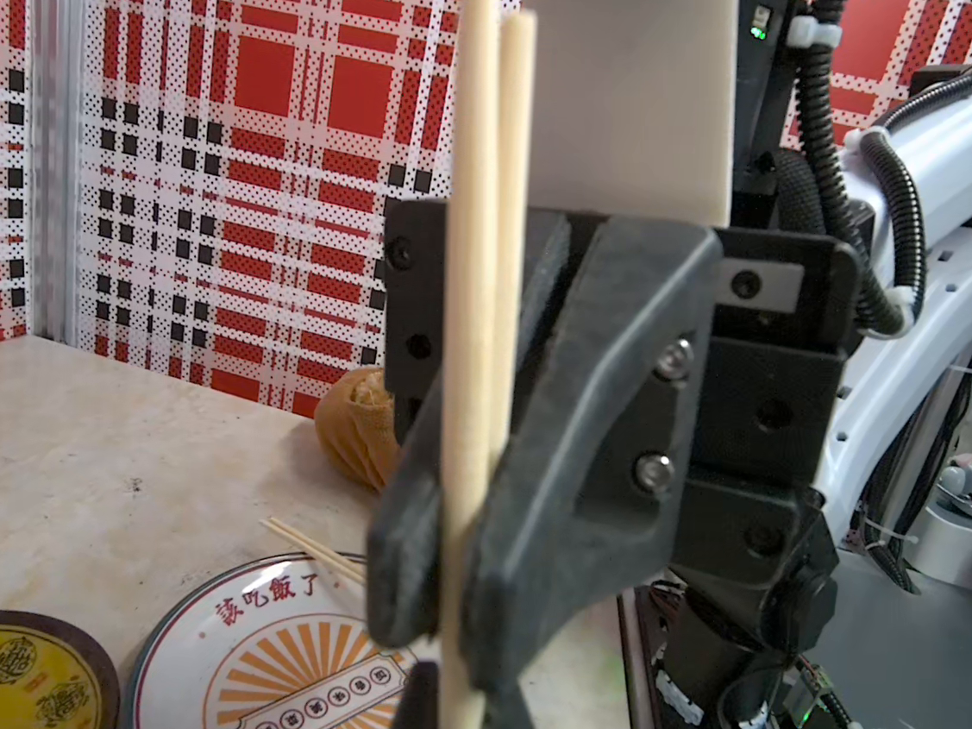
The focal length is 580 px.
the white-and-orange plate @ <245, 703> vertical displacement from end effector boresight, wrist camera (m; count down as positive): +0.200
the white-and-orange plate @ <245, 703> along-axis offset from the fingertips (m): 0.135
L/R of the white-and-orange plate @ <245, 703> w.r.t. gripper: left
